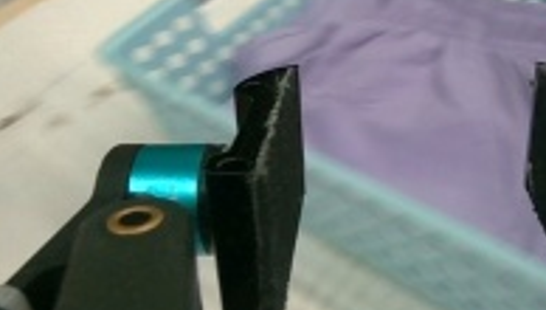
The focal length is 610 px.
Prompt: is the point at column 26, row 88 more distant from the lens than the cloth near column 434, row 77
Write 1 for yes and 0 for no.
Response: 1

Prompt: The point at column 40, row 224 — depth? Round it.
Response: 38 centimeters

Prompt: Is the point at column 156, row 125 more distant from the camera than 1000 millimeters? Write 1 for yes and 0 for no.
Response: 0

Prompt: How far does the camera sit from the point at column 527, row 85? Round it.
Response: 31 centimeters

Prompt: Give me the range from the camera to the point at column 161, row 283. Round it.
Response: 6 centimeters

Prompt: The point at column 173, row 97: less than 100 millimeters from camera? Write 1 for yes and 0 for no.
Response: 0

